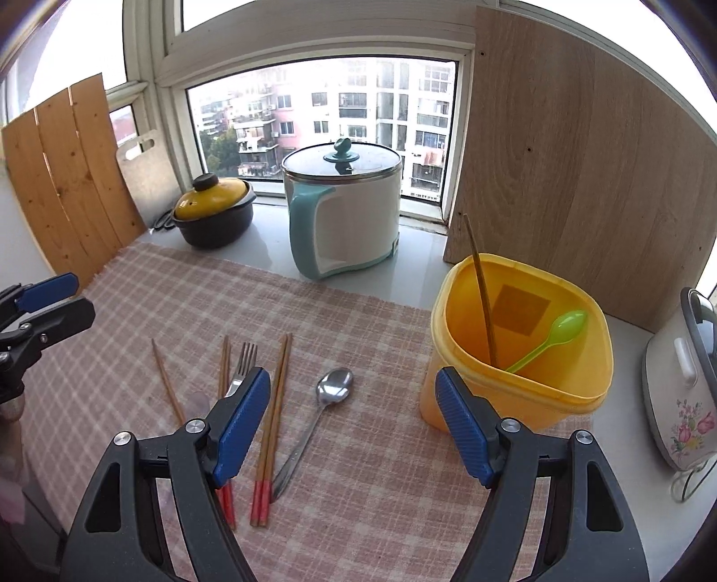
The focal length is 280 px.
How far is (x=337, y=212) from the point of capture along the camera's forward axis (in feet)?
1.051

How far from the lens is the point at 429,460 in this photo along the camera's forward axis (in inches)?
8.69

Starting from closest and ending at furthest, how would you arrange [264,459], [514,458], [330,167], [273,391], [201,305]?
[514,458]
[264,459]
[273,391]
[330,167]
[201,305]

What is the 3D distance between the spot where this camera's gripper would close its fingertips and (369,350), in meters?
0.183

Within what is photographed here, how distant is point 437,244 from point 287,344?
0.301 m

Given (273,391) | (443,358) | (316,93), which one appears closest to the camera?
(443,358)

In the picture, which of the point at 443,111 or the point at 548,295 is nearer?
the point at 548,295

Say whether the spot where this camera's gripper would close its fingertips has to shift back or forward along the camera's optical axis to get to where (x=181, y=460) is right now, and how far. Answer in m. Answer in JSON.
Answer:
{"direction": "back", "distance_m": 0.074}

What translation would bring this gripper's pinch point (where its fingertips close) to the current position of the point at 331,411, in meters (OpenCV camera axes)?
(-0.023, 0.078, 0.131)

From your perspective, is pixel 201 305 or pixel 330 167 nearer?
pixel 330 167

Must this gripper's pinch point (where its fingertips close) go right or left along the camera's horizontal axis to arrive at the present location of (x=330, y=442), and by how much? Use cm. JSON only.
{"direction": "left", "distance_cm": 2.3}

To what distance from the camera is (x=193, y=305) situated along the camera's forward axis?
0.360 metres

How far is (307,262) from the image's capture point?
0.333m

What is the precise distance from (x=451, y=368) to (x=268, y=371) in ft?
0.767

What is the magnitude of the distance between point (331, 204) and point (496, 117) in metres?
0.250

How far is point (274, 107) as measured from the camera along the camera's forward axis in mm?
462

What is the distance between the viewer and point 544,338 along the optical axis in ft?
0.715

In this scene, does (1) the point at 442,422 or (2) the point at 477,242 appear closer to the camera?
(1) the point at 442,422

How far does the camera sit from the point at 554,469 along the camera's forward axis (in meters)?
0.056

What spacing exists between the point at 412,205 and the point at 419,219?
0.033 metres

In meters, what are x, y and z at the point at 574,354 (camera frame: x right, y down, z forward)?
(0.192, 0.049, 0.179)

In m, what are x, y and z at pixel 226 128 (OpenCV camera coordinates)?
(-0.308, -0.411, 0.526)

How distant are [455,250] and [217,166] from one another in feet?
2.079

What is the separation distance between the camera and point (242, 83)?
0.429 m

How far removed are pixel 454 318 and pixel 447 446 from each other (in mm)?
126

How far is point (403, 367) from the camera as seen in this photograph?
0.964 feet

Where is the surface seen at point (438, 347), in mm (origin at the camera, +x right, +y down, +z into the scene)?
(50, 29, 157)
